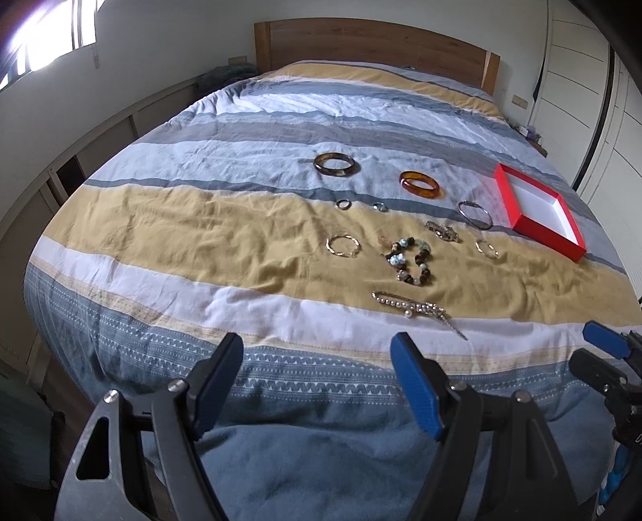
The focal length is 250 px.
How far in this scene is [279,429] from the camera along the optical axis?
0.561ft

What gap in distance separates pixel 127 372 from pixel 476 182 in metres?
0.652

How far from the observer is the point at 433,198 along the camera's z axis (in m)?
0.365

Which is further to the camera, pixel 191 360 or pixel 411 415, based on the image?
pixel 191 360

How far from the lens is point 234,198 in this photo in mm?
352

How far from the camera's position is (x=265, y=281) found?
26.7 cm

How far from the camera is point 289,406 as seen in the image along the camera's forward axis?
0.579ft

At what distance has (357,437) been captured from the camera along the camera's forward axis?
16.4 cm

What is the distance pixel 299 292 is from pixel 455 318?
174 mm

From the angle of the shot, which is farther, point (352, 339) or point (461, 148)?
point (461, 148)

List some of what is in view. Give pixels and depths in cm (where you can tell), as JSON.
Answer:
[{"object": "striped bedspread", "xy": [201, 241], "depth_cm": 29.9}, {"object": "dark bangle", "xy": [334, 164]}, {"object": "beaded bracelet", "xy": [410, 261]}, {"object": "pearl chain", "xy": [413, 307]}, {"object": "empty red box", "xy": [538, 211]}, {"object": "silver bangle", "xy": [474, 209]}]

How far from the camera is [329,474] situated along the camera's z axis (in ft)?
0.460

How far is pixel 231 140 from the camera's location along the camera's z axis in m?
0.504

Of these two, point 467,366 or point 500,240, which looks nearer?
point 467,366

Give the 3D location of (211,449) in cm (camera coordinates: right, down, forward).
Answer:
(-9.2, 15.5, 15.6)

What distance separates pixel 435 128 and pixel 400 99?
359 mm

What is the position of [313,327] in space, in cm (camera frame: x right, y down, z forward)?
(-0.4, 5.6, 23.5)

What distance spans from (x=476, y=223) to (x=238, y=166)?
431 millimetres
